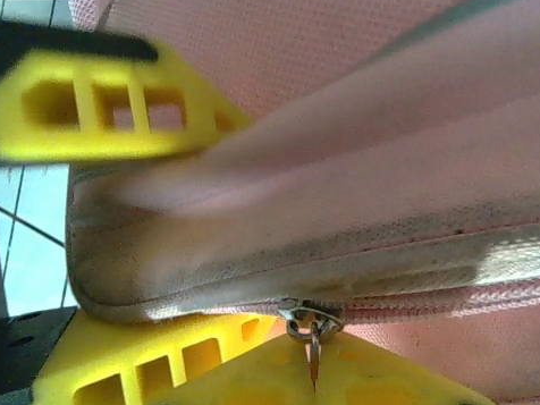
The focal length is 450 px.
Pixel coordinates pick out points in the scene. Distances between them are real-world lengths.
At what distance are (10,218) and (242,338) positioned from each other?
388 millimetres

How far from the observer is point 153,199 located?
0.358 ft

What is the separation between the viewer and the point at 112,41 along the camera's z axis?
0.097 meters

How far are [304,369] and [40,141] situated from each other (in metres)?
0.064

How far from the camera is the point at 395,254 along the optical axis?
0.250 feet

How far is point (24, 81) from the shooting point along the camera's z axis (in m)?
0.086

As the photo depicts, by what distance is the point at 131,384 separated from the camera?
0.313ft

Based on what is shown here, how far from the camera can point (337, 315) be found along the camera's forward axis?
3.46 inches

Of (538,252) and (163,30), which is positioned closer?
(538,252)

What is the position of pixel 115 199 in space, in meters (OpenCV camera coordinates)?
(-0.038, -0.001, 0.113)

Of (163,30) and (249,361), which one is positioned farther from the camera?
(163,30)

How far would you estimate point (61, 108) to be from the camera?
9.5cm

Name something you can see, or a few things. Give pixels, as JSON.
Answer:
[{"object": "backpack", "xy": [428, 7]}]

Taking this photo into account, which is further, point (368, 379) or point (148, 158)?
point (148, 158)

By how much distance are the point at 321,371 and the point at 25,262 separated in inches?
15.69

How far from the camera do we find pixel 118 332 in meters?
0.105

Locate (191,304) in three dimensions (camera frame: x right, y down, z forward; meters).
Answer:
(-0.017, 0.022, 0.098)

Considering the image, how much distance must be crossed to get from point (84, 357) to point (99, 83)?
0.057m
